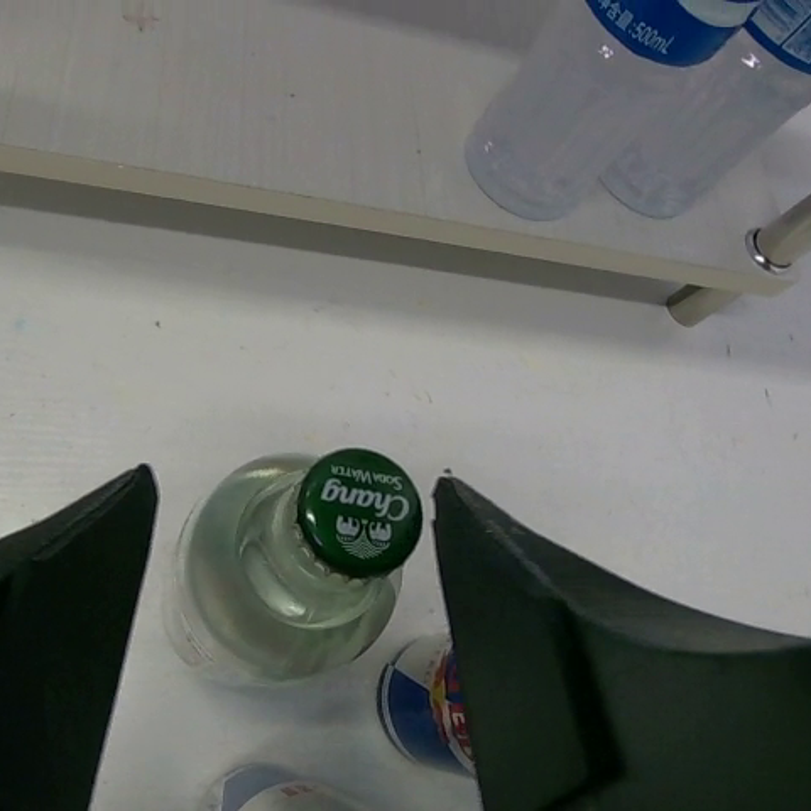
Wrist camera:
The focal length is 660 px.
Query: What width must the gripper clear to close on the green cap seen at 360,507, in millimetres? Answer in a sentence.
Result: In reality, the green cap seen at 360,507 is 26 millimetres wide.
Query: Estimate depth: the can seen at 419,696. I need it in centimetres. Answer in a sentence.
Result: The can seen at 419,696 sits 24.1 centimetres from the camera.
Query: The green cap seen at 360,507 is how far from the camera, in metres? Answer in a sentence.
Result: In camera coordinates, the green cap seen at 360,507 has a depth of 0.134 metres.
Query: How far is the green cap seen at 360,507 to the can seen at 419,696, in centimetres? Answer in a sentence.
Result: The distance of the green cap seen at 360,507 from the can seen at 419,696 is about 14.0 centimetres.
